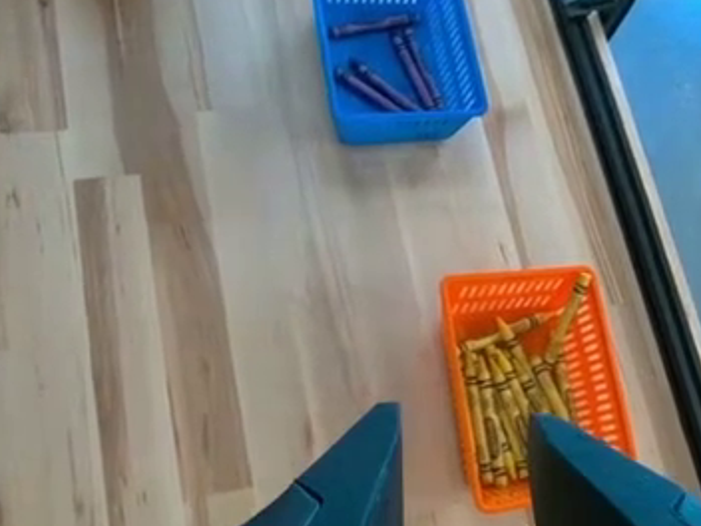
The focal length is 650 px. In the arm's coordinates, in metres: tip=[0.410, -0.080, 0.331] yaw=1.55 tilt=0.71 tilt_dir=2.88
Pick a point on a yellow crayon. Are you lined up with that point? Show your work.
Yellow crayon: at (468, 355)
Spot straight below the gripper: (331, 515)
Error right in the image ≈ 0.092 m
Error up in the image ≈ 0.110 m
Image right, in the arm's axes = (cos(yaw), sin(yaw)) = (cos(1.55), sin(1.55)) = (0.021, 1.000)
Image up, in the arm's axes = (-sin(yaw), cos(yaw)) = (-1.000, 0.021)
Move = error right · image right + error up · image up = 0.092 · (0.021, 1.000) + 0.110 · (-1.000, 0.021) = (-0.108, 0.094) m
New position = tip + move = (0.410, -0.080) + (-0.108, 0.094) = (0.302, 0.014) m
Distance to move = √((-0.108)² + 0.094²) = 0.143 m
Lined up (within 0.02 m)? 0.143 ≥ 0.02, so no
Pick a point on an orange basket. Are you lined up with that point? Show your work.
Orange basket: at (484, 295)
Spot straight below the gripper: (331, 515)
Error right in the image ≈ 0.096 m
Error up in the image ≈ 0.145 m
Image right, in the arm's axes = (cos(yaw), sin(yaw)) = (cos(1.55), sin(1.55)) = (0.021, 1.000)
Image up, in the arm's axes = (-sin(yaw), cos(yaw)) = (-1.000, 0.021)
Move = error right · image right + error up · image up = 0.096 · (0.021, 1.000) + 0.145 · (-1.000, 0.021) = (-0.143, 0.099) m
New position = tip + move = (0.410, -0.080) + (-0.143, 0.099) = (0.267, 0.019) m
Distance to move = √((-0.143)² + 0.099²) = 0.174 m
Lined up (within 0.02 m)? 0.174 ≥ 0.02, so no
